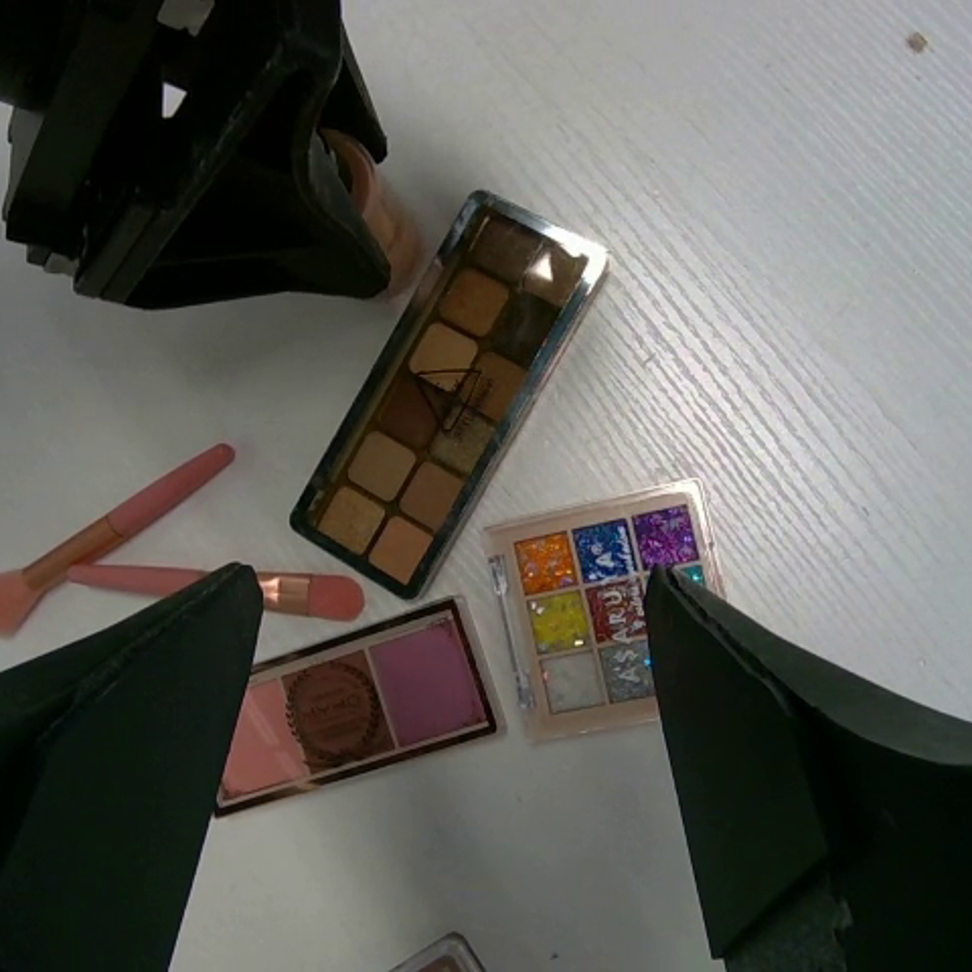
To reach the pink palette at column 387, row 693, the multicolour palette at column 572, row 568 would have to move horizontally in the image, toward the left.
Toward the multicolour palette at column 572, row 568, the brown eyeshadow palette at column 499, row 302 must move in the image in this vertical direction: down.
From the brown eyeshadow palette at column 499, row 302, the spot where the pink palette at column 387, row 693 is lies, in the camera's frame, 3.7 cm to the left, 12.9 cm down and 0.0 cm back.
